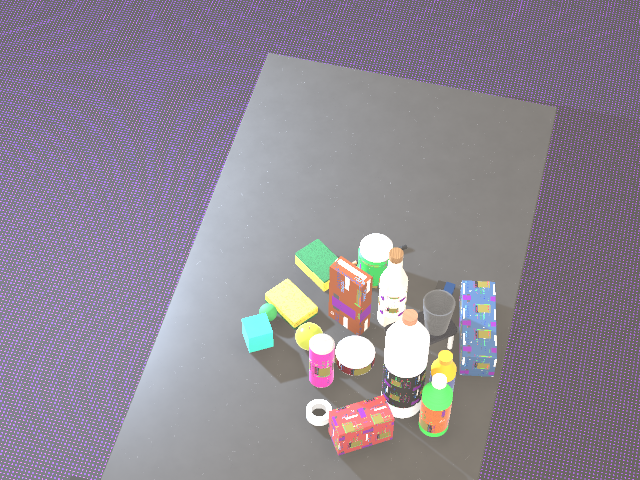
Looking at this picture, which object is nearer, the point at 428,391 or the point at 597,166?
the point at 428,391

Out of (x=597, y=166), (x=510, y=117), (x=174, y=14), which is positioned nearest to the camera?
(x=510, y=117)

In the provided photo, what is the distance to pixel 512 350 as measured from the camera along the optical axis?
3.891 meters

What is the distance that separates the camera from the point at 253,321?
3115mm

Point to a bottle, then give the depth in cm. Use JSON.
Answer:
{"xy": [435, 406], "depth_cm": 291.3}

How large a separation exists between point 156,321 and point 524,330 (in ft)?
3.270

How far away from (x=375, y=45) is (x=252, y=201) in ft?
4.472

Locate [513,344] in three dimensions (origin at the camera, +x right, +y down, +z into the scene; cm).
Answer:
(52.0, 28.1, 390.3)

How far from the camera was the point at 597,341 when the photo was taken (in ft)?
12.835

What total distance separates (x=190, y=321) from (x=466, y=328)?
1.975 ft

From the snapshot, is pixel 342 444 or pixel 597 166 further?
pixel 597 166

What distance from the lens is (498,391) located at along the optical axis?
3.811 meters

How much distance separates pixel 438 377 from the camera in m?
2.893

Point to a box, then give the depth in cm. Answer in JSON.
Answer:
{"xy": [361, 425], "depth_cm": 292.6}

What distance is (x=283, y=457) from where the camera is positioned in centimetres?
297.3

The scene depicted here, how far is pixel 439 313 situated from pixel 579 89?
1621 mm

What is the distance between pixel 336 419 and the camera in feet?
9.627

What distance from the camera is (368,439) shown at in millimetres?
2967

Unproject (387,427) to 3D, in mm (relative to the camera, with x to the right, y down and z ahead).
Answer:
(137, 381, 2956)
